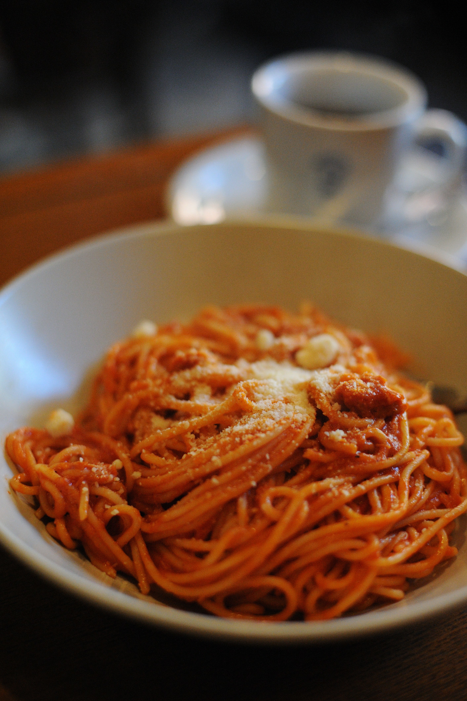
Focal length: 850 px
farther from camera: the cheese crumb located at (318, 352) than the spot at pixel (375, 134)? Yes or no?
Answer:
no
At what distance from the camera does the spot at pixel (389, 289) appear (centimeters)? Answer in a sentence.
Answer:
I'd say 34.8 cm.
How far off is the spot at pixel (146, 535) from whoever took this picture (centimeters)? Tell me briefly.
Answer:
About 27.5 cm from the camera.
i need the depth for the spot at pixel (423, 333)
Use centimeters. Answer in a sentence.
Answer:
The camera is 33.6 cm from the spot at pixel (423, 333).
